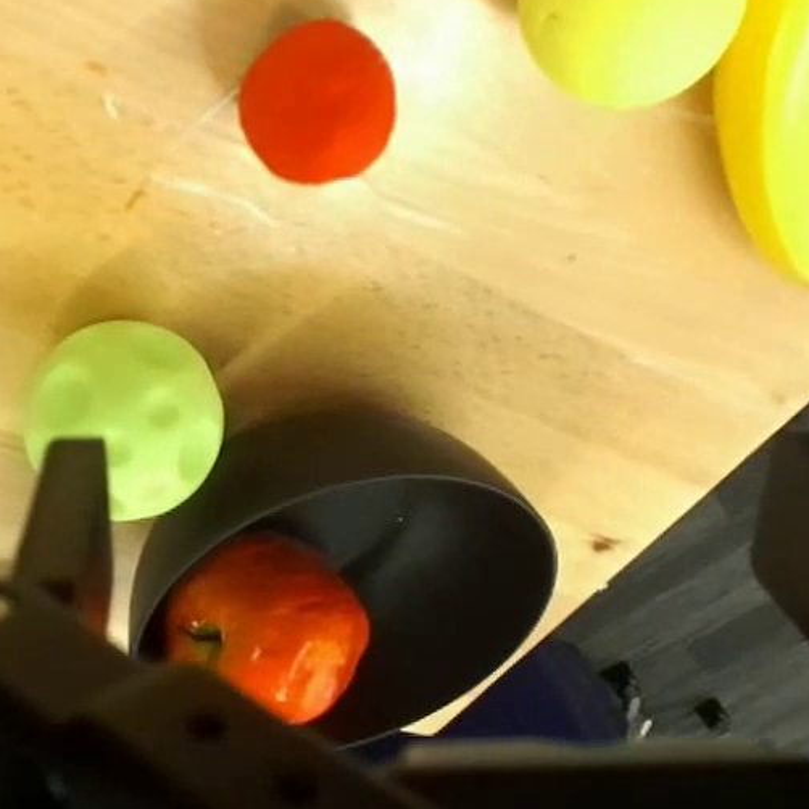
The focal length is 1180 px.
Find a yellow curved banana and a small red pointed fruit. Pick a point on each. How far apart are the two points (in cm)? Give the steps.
Yellow curved banana: at (787, 73), depth ≈ 35.9 cm
Small red pointed fruit: at (319, 102), depth ≈ 32.1 cm
Offset in the image plane ≈ 14.5 cm
Depth offset = 35.9 − 32.1 = 3.8 cm
Straight-line distance = √(offset in the image plane² + depth offset²) = √(14.5² + 3.8²) = 15.0 cm
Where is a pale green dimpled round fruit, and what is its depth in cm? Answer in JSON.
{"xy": [136, 402], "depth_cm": 36.4}
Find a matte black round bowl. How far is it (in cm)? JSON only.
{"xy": [353, 443], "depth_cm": 41.3}
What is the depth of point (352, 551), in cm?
51.9
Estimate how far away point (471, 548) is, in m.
0.500
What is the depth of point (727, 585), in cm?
233.3
